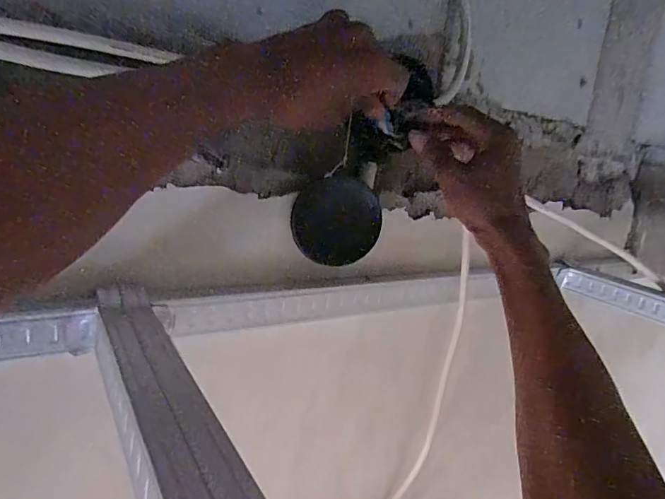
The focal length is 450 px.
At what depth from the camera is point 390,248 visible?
1.507 feet

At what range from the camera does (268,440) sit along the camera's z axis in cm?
44.1

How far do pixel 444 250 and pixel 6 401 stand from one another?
40.7cm

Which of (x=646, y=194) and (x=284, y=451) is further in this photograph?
(x=646, y=194)

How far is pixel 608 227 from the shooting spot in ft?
2.352

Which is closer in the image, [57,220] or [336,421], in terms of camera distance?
[57,220]

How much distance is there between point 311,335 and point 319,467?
176 millimetres

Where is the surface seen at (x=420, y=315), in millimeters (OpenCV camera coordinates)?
(97, 74, 508)

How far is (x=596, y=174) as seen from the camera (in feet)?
2.220

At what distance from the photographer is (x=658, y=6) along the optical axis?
63.5 cm

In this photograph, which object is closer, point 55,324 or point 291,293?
point 55,324

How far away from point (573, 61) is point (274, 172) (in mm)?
460

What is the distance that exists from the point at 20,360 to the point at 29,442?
0.250 ft

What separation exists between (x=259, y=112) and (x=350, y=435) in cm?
36.4

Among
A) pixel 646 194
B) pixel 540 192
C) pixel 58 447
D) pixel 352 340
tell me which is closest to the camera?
pixel 58 447

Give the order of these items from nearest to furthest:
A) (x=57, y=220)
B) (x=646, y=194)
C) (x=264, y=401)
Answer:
(x=57, y=220)
(x=264, y=401)
(x=646, y=194)

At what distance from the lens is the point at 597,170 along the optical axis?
67.5 cm

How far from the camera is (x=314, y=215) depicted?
403 mm

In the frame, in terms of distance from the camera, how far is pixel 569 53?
1.947 ft

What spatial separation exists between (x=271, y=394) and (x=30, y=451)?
190 mm

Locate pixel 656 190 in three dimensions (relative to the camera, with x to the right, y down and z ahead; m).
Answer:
(0.507, -0.092, 0.718)

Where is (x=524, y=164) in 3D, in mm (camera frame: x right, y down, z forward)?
(242, -107, 575)

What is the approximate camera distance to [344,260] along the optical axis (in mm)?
417
